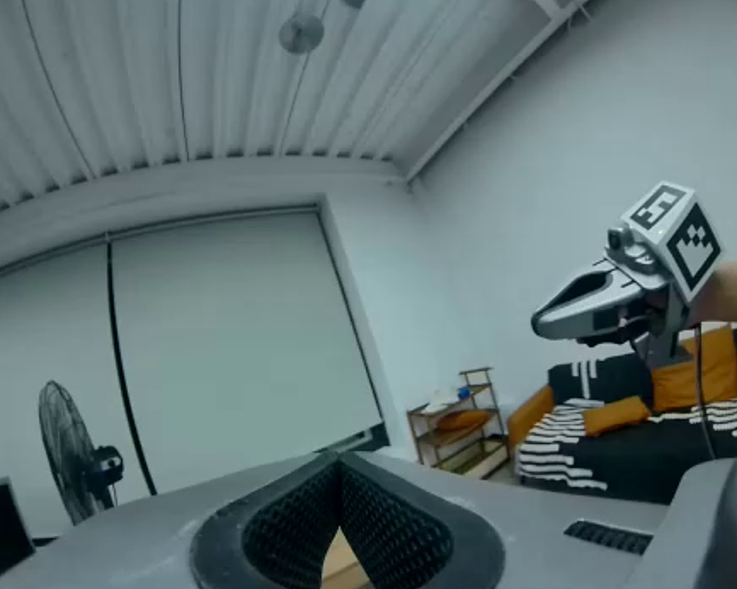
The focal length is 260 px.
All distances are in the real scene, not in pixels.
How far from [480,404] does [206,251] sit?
100.01 inches

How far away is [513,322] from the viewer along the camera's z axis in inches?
78.83

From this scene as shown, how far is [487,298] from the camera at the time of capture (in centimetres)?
217.2

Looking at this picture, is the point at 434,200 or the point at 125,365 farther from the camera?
the point at 434,200

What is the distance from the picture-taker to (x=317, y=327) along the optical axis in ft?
6.182

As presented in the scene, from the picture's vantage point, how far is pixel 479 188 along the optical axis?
207.6 cm

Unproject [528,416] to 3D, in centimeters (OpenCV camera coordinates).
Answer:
(105.0, 74.3, 143.9)

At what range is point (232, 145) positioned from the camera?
1.636 m

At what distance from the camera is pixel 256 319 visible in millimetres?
1689

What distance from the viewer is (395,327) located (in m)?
1.967

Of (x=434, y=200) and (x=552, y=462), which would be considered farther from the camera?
(x=434, y=200)

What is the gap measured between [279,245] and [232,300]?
58.6 cm

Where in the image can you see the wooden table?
[342, 569]

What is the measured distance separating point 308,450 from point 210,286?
4.459 feet

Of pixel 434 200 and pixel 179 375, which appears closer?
pixel 179 375

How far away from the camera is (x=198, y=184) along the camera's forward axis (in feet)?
5.045

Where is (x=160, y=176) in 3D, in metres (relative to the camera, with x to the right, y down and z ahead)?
(-1.420, -0.894, 1.415)

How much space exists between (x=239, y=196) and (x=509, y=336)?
240.0 centimetres
